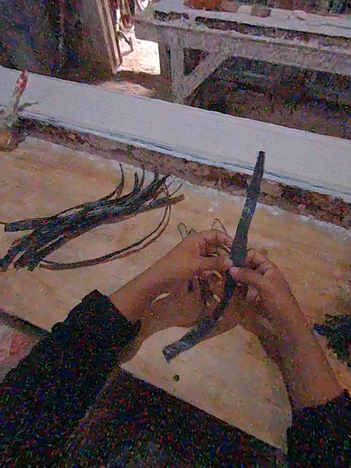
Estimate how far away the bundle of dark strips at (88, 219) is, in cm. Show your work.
Opposite edges: (5, 270), (180, 185)
True size: about 38.2 cm
Size in the image = sqrt((180 - 5)^2 + (270 - 185)^2) = 195 px
Focal length: about 250 px
Distance = focal length * true size / size in the image = 250 * 38.2 / 195 = 49.0 cm
